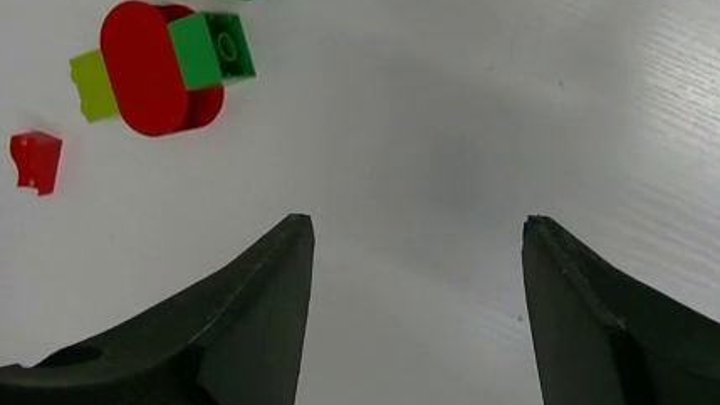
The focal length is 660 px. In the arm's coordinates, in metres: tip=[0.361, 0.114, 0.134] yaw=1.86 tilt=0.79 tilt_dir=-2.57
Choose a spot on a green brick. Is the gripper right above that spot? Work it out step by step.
Green brick: pixel (212, 51)
Spot straight below the gripper: (511, 149)
Offset right in the picture: about -0.128 m
Offset up in the picture: about 0.043 m
Picture right, in the arm's axes = (cos(yaw), sin(yaw)) = (cos(1.86), sin(1.86)) = (-0.285, 0.958)
Picture up, in the arm's axes = (-sin(yaw), cos(yaw)) = (-0.958, -0.285)
Move = offset right * picture right + offset up * picture up = -0.128 * (-0.285, 0.958) + 0.043 * (-0.958, -0.285) = (-0.005, -0.135) m
Target = tip + move = (0.361, 0.114) + (-0.005, -0.135) = (0.356, -0.021) m
Distance to move = sqrt((-0.005)^2 + (-0.135)^2) = 0.135 m
Lined up (within 0.02 m)? 0.135 >= 0.02, so no
